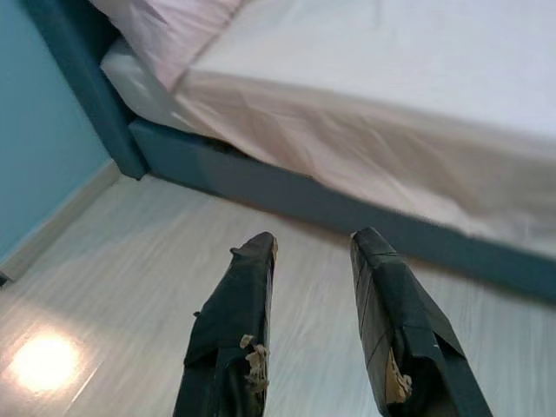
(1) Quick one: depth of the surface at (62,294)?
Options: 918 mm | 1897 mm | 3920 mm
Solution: 918 mm
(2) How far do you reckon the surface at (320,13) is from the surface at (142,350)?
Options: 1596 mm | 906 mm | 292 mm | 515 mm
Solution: 906 mm
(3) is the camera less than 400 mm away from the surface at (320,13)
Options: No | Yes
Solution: No
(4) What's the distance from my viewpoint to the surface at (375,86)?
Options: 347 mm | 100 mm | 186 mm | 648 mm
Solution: 648 mm
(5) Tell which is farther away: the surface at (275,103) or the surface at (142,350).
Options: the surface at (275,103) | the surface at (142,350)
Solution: the surface at (142,350)
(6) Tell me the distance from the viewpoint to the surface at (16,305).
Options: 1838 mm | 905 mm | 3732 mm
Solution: 905 mm
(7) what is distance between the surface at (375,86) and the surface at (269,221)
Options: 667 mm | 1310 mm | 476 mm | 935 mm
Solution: 476 mm
